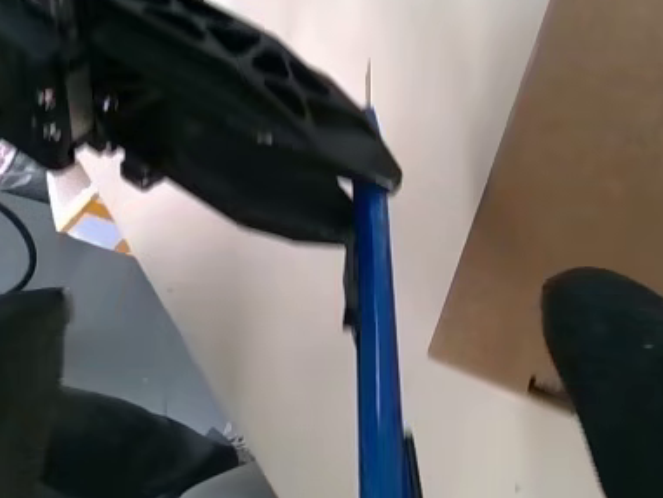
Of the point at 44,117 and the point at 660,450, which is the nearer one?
the point at 660,450

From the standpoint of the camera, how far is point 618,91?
0.545 ft

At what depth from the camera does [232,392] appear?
30.3 cm

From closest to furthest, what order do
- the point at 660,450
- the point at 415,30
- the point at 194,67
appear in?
the point at 660,450 < the point at 194,67 < the point at 415,30

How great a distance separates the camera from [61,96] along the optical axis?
15.0 cm

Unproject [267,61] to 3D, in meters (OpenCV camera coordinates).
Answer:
(-0.014, -0.041, 0.148)

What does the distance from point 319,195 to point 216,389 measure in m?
0.186

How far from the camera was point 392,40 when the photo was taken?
313 millimetres

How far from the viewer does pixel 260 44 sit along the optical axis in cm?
14.6

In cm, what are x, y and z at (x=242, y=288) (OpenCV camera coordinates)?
(-4.2, 1.8, 31.7)

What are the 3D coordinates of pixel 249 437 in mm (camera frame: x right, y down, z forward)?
(-36, 81, 290)

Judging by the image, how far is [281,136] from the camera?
5.58 inches

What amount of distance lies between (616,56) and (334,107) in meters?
0.073

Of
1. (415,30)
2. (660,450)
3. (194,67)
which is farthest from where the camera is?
(415,30)

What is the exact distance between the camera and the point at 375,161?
14.7cm

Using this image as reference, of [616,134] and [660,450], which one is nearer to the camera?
[660,450]

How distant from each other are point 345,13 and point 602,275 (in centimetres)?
27.1

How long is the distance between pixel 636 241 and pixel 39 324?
129mm

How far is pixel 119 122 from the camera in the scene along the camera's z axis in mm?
163

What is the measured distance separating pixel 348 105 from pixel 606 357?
0.274 ft

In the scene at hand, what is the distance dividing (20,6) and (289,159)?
68mm

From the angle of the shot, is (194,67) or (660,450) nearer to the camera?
(660,450)

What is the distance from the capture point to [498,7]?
11.01 inches
